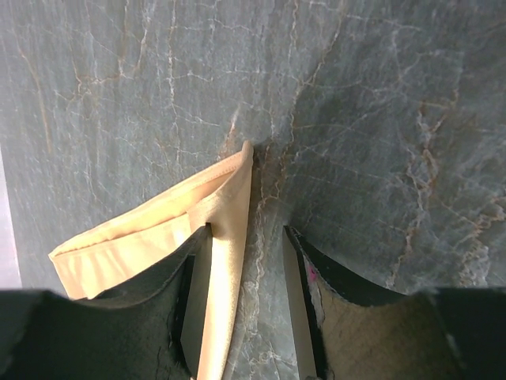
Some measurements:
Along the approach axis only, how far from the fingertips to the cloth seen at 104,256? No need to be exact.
~8 cm
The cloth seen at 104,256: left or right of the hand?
left
